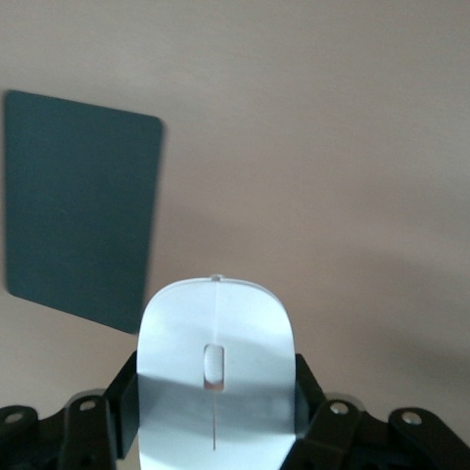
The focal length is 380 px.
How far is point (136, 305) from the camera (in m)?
0.363
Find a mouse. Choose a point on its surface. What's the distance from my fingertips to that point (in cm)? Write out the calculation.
Where the fingertips would meet: pixel (218, 382), depth ≈ 16.4 cm
Mouse: pixel (215, 350), depth ≈ 12.5 cm
Ahead = object depth - fingertip depth = 12.5 - 16.4 = -3.9 cm
Right of the fingertips ≈ 0.2 cm
Down from the fingertips ≈ -2.6 cm
Straight-line distance = √(ahead² + right² + down²) = √((-3.9)² + 0.2² + (-2.6)²) = 4.7 cm
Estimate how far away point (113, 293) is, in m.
0.366
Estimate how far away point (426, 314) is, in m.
0.301
